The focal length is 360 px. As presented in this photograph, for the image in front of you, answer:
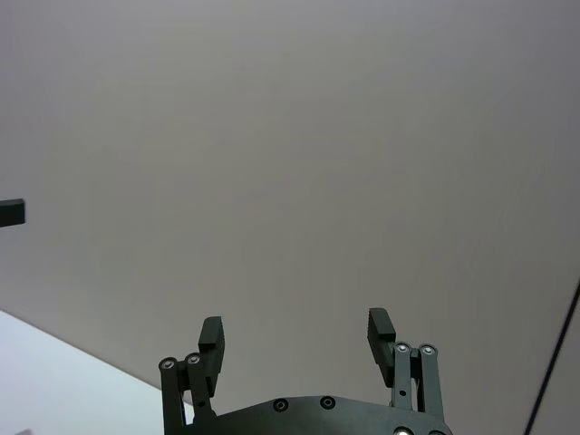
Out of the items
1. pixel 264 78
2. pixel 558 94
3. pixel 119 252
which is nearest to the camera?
pixel 558 94

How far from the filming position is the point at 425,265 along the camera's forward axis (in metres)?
0.323

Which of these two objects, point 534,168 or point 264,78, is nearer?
point 534,168

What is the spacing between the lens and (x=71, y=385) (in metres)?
0.413

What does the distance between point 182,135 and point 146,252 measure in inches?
6.02

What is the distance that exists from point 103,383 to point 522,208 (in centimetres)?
48.1

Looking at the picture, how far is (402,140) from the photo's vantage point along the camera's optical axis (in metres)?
0.321

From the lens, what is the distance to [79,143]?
48.8 centimetres

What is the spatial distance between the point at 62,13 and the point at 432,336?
60.6 centimetres

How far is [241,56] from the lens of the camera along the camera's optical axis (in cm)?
37.8

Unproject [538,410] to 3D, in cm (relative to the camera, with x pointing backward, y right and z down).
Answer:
(-29.9, 21.3, 16.3)

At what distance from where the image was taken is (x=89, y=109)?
18.79 inches

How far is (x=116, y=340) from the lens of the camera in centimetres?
47.3

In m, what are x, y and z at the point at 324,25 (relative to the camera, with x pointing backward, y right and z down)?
(-0.340, 0.037, -0.184)

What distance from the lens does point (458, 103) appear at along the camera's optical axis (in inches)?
11.87

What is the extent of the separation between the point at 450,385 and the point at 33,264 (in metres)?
0.577

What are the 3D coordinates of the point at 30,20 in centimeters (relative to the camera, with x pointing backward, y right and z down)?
(-50.6, -36.6, -28.2)

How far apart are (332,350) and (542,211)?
22.7 cm

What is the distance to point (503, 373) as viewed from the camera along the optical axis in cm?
30.6

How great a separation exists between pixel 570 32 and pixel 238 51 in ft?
0.952

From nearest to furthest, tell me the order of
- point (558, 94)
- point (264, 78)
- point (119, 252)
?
point (558, 94)
point (264, 78)
point (119, 252)

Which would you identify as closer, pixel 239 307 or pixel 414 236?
pixel 414 236

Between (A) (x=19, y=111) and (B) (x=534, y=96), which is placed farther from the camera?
(A) (x=19, y=111)
